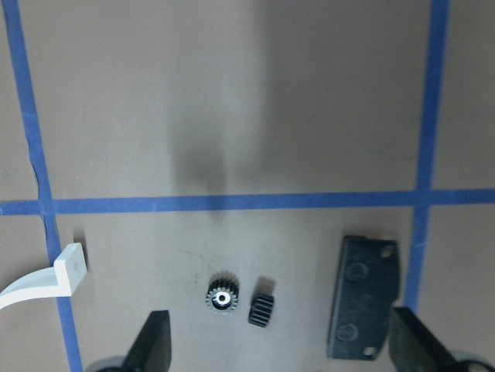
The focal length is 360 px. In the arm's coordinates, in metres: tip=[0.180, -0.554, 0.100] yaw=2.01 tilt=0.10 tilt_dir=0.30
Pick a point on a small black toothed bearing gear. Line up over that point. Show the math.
Small black toothed bearing gear: at (261, 305)
Going straight down, the gripper lands at: (270, 249)
Offset right in the image ≈ -0.007 m
Offset up in the image ≈ -0.038 m
Image right, in the arm's axes = (cos(yaw), sin(yaw)) = (cos(2.01), sin(2.01)) = (-0.425, 0.905)
Image up, in the arm's axes = (-sin(yaw), cos(yaw)) = (-0.905, -0.425)
Move = offset right × image right + offset up × image up = -0.007 × (-0.425, 0.905) + (-0.038) × (-0.905, -0.425) = (0.037, 0.010) m
Goal = tip + move = (0.180, -0.554) + (0.037, 0.010) = (0.217, -0.544) m
Length of the move = √(0.037² + 0.010²) = 0.038 m
Lined up before moving (within 0.02 m)? 0.038 ≥ 0.02, so no
